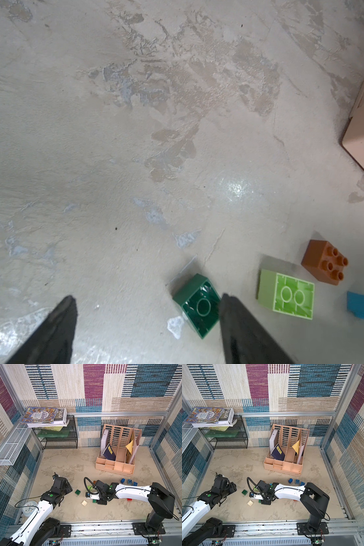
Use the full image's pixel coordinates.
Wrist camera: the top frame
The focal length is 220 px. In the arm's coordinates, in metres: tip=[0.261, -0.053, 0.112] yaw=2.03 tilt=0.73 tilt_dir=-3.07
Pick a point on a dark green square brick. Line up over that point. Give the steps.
Dark green square brick: pixel (197, 305)
Where the gripper would land: (117, 270)
Gap right in the picture ≈ 0.063 m
Gap up in the picture ≈ -0.026 m
Picture right, in the arm's axes = (cos(yaw), sin(yaw)) = (cos(2.03), sin(2.03)) = (-0.443, 0.896)
Picture up, in the arm's axes = (-sin(yaw), cos(yaw)) = (-0.896, -0.443)
Move = gap right * picture right + gap up * picture up = 0.063 * (-0.443, 0.896) + (-0.026) * (-0.896, -0.443) = (-0.005, 0.068) m
Target = tip + move = (0.261, -0.053) + (-0.005, 0.068) = (0.256, 0.015) m
Length of the move = sqrt((-0.005)^2 + 0.068^2) = 0.068 m
Already lined up (within 0.02 m)? 0.068 >= 0.02, so no
